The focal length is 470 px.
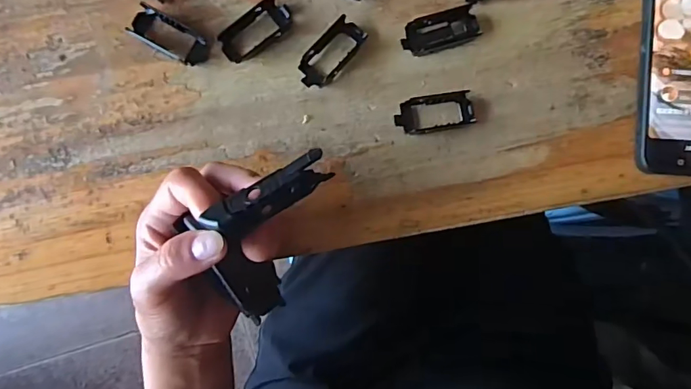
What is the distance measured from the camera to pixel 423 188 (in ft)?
1.02

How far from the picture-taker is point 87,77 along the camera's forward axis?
0.31 metres

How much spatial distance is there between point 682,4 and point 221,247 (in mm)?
318

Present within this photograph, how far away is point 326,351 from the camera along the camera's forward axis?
39.3 centimetres

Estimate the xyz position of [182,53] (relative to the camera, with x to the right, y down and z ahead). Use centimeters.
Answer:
(-10.7, -9.2, 30.9)

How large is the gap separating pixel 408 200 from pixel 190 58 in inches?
6.72

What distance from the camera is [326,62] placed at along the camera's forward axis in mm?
313

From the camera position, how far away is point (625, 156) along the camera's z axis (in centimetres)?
31.1

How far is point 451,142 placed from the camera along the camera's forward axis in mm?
311

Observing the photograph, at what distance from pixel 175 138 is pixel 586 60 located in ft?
0.91

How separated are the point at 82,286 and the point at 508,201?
0.922 ft

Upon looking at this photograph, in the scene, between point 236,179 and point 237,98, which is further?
point 237,98

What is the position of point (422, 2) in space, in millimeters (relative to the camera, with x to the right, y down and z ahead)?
(52, -129, 316)

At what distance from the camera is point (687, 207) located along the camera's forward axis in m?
0.49

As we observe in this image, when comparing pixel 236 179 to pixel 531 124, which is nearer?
pixel 236 179

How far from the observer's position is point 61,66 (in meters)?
0.31

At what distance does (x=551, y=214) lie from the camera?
66.0 cm

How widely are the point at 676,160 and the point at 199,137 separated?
0.31 metres

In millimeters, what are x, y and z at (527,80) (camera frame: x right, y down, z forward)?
(121, -76, 314)

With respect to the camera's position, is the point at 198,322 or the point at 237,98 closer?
the point at 198,322

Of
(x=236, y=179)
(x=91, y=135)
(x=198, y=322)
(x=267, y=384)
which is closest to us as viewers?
(x=236, y=179)

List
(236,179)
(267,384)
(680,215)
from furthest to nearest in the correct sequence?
(680,215)
(267,384)
(236,179)

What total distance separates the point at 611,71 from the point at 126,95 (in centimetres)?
32.1
